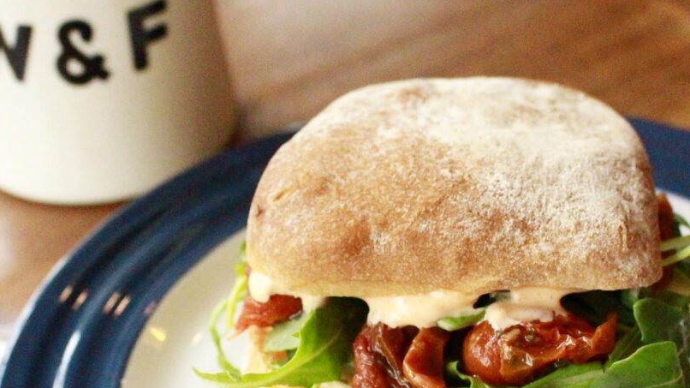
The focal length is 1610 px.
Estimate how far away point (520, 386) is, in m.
0.394
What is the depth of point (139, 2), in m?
0.498
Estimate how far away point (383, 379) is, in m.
0.400
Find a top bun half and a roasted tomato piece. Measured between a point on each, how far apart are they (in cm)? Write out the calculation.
Top bun half: at (457, 193), depth ≈ 39.7 cm
Roasted tomato piece: at (534, 347), depth ≈ 39.3 cm
Gap across the image ≈ 4.2 cm
Depth gap = 39.7 − 39.3 = 0.4 cm
Total distance = √(gap across the image² + depth gap²) = √(4.2² + 0.4²) = 4.2 cm
